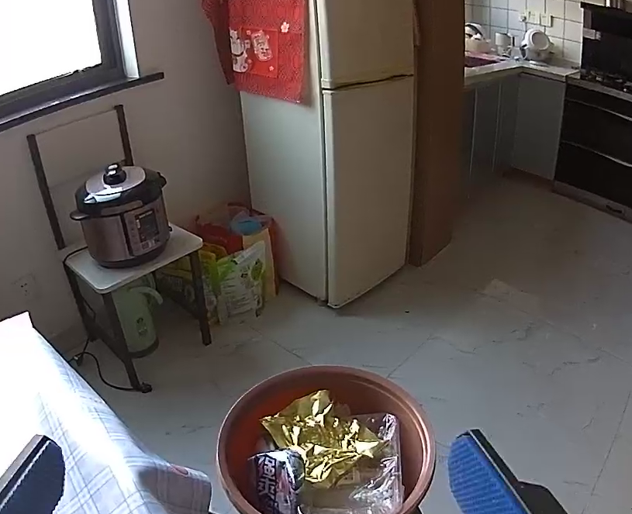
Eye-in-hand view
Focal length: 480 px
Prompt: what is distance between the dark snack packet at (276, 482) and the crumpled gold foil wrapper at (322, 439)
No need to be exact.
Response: around 0.1 meters

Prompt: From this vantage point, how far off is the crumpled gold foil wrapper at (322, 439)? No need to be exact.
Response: around 0.6 meters

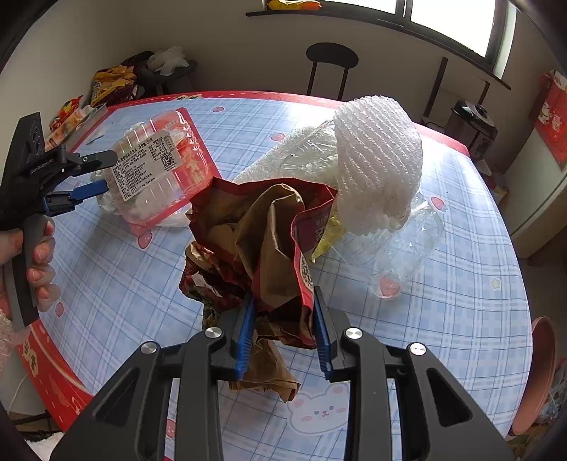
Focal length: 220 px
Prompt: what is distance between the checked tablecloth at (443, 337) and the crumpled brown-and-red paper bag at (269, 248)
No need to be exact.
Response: around 0.2 meters

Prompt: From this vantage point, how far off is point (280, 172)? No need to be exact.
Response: around 0.2 meters

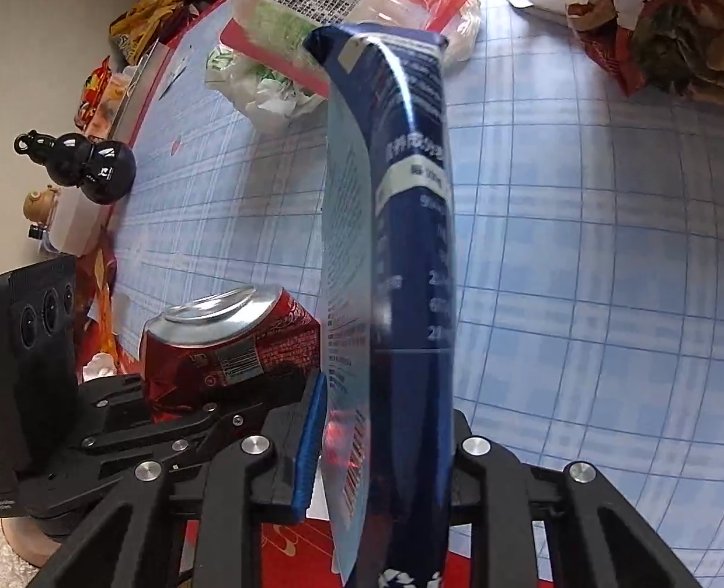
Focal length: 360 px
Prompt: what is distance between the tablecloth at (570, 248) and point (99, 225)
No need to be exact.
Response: around 0.7 meters

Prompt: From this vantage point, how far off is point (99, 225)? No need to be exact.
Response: around 0.5 meters

